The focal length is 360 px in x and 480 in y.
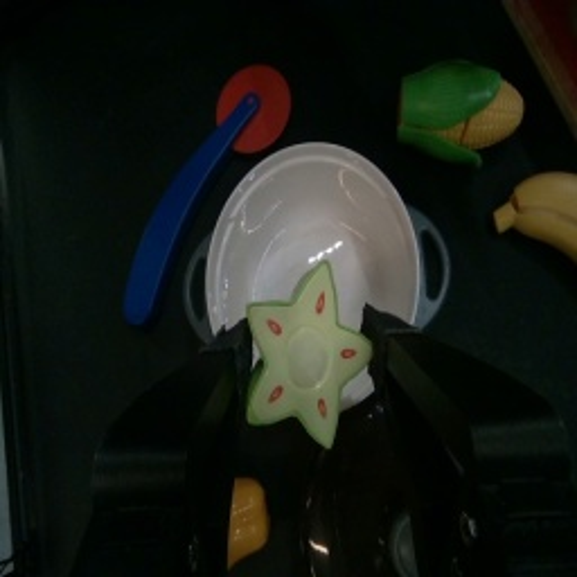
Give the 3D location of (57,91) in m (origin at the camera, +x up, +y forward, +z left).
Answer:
(0.138, 0.330, 0.220)

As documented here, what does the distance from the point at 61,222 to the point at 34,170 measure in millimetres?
55

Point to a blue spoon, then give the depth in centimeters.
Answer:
[181,199], 26.8 centimeters

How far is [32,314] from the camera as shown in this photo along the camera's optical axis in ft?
0.913

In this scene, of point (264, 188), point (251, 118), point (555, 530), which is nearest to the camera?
point (555, 530)

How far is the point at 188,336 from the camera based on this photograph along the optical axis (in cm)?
25.5

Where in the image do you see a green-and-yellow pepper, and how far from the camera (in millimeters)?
(463, 102), 228 millimeters

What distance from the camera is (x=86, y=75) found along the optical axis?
0.330 metres

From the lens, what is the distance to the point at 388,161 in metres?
0.262

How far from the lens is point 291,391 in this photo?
0.118 m

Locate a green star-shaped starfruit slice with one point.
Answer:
(300,352)

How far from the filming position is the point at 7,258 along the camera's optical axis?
0.953 ft

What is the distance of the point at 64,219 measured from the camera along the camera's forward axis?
0.967 ft

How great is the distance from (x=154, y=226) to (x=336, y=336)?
0.193m

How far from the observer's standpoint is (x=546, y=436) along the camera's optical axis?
0.233 ft

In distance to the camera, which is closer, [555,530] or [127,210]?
[555,530]

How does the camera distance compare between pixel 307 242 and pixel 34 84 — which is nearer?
pixel 307 242

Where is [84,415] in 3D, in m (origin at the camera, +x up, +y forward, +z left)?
(-0.070, 0.253, 0.148)

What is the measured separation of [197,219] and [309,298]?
17.9cm

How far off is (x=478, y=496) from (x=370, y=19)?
0.301m
